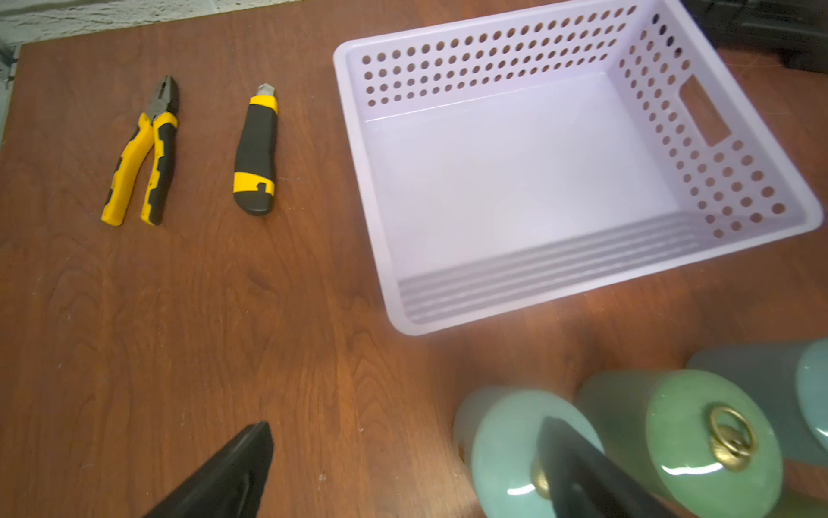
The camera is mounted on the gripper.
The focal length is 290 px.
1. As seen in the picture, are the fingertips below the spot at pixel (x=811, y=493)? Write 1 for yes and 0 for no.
0
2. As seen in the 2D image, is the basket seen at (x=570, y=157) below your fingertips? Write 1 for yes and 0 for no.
0
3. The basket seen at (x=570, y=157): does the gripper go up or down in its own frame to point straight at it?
up
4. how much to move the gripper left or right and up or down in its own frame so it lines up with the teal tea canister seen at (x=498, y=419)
5.4cm to the right, then 6.8cm down
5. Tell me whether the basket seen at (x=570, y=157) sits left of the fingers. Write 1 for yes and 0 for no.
0
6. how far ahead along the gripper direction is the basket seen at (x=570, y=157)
27.7cm
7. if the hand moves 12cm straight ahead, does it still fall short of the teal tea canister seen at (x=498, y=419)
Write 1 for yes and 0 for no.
0
